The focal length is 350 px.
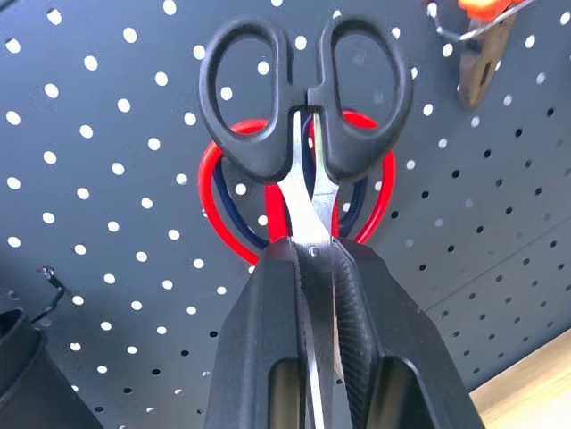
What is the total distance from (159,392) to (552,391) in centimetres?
29.0

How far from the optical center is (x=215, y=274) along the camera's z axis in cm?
21.6

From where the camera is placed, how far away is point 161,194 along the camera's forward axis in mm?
192

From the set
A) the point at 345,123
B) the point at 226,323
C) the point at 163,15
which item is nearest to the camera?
the point at 226,323

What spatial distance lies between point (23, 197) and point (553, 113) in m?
0.309

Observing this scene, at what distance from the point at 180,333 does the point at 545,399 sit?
0.887 ft

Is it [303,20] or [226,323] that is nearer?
[226,323]

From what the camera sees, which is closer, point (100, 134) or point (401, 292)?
point (401, 292)

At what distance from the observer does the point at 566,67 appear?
0.203m

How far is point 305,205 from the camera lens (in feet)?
0.325

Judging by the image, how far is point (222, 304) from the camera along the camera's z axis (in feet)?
0.740

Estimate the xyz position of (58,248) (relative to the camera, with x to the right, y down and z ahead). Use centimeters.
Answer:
(-12.7, 1.8, 19.5)

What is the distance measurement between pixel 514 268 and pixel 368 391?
249mm

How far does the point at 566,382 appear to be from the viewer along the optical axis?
0.852 feet

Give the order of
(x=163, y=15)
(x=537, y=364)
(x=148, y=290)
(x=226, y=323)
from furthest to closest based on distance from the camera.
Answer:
(x=537, y=364), (x=148, y=290), (x=163, y=15), (x=226, y=323)

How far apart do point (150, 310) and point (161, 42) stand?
154 mm

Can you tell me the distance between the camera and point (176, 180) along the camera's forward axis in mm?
190

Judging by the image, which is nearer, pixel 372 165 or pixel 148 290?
pixel 372 165

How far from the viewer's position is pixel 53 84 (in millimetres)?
166

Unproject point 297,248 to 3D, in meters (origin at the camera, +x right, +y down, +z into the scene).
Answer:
(0.003, 0.009, 0.100)

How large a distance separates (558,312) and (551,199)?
10.6cm

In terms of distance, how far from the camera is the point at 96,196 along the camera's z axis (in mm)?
187

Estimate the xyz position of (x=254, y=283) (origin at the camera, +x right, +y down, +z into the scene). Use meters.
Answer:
(-0.006, 0.014, 0.074)
